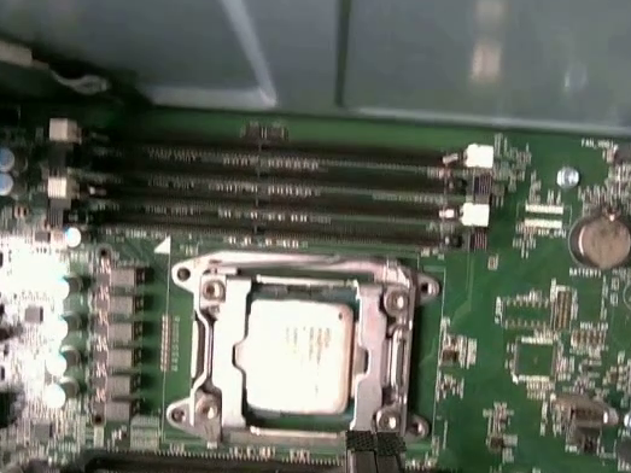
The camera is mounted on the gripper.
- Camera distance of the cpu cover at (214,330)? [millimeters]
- 182 mm
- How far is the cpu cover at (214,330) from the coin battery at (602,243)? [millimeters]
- 151 mm
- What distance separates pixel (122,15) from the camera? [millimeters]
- 120 mm
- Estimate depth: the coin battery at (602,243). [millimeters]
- 176 mm
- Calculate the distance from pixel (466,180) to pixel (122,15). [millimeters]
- 119 mm
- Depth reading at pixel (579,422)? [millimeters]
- 170 mm
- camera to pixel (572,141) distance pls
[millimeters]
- 182 mm
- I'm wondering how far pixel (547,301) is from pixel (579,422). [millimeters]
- 46 mm
